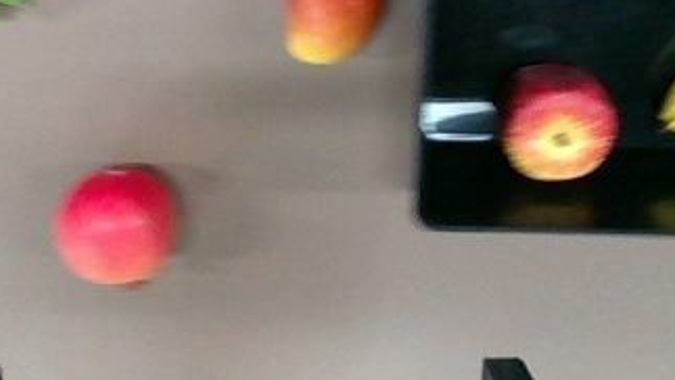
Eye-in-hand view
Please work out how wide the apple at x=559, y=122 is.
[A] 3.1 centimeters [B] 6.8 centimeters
B
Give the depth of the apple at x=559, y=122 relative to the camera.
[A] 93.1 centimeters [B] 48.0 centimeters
B
